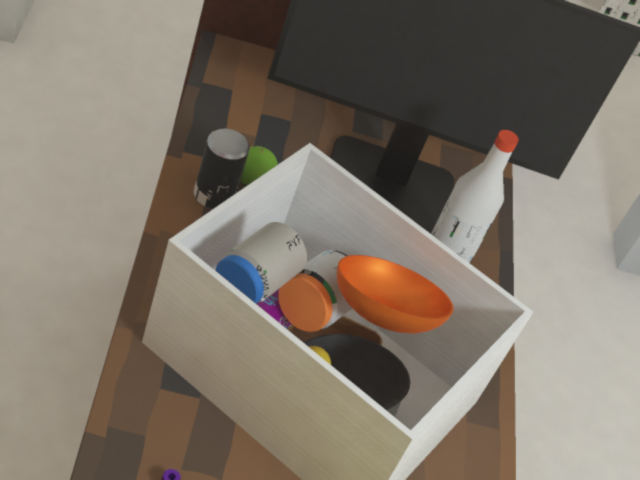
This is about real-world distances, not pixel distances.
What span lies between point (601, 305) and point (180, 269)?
1715mm

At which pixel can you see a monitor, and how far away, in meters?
[453,82], 1.856 meters

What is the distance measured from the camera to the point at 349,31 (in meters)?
1.828

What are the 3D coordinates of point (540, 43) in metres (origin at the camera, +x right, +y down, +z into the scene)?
(0.328, -0.292, 1.776)

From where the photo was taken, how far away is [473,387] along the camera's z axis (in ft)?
5.276

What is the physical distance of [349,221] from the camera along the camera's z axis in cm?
173.9

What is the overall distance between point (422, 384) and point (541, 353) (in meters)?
1.141

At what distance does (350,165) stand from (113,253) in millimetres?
855

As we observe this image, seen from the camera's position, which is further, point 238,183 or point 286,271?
point 238,183

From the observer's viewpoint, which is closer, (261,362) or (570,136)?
(261,362)

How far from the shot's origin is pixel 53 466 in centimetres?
230.1

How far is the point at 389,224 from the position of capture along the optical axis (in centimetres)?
169.2

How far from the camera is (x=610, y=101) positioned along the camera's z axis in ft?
11.838

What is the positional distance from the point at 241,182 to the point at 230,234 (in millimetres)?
291

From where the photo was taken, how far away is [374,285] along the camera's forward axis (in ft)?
5.442

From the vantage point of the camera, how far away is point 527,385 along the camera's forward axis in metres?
2.761

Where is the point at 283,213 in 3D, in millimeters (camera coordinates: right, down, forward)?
(-55, -40, 1799)

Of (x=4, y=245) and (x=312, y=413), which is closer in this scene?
(x=312, y=413)
